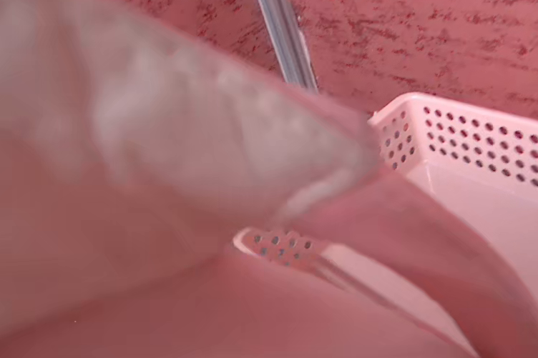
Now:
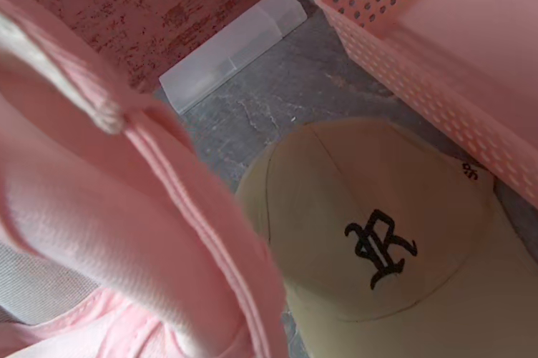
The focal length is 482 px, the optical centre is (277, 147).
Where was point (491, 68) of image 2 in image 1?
[440, 324]
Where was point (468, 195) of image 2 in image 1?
out of view
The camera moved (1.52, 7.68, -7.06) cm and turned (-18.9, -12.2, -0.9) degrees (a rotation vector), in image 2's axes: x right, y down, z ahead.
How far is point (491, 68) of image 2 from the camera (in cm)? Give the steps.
Match in image 1: (440, 324)
Lens distortion: small, but non-square pixels can throw off triangulation
Estimated depth ≈ 45.0 cm
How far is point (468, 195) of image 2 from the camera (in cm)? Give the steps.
Match in image 1: out of view, so can't triangulate
Estimated depth ≈ 35.3 cm
